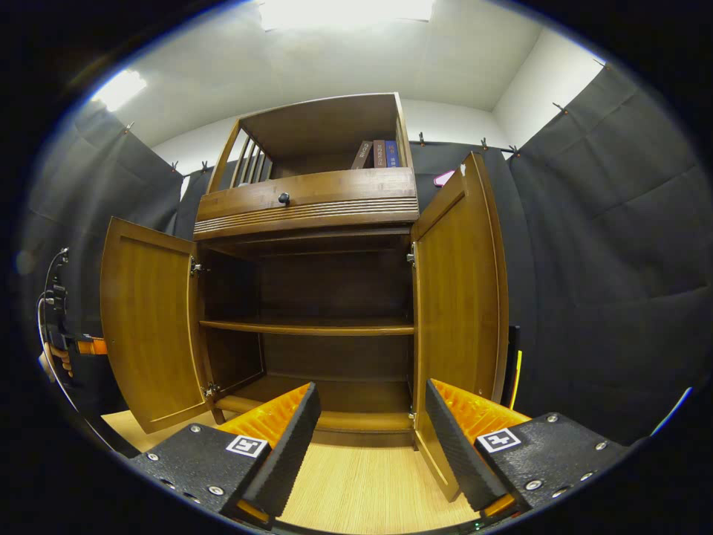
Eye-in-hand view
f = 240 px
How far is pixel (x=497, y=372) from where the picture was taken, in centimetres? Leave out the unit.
14.4
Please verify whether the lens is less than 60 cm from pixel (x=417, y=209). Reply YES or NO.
YES
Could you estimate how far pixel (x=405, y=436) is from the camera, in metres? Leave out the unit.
0.480
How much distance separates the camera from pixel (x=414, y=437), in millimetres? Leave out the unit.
385
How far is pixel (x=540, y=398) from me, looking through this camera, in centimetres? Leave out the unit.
59.5
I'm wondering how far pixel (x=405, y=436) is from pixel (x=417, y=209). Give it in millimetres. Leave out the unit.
642
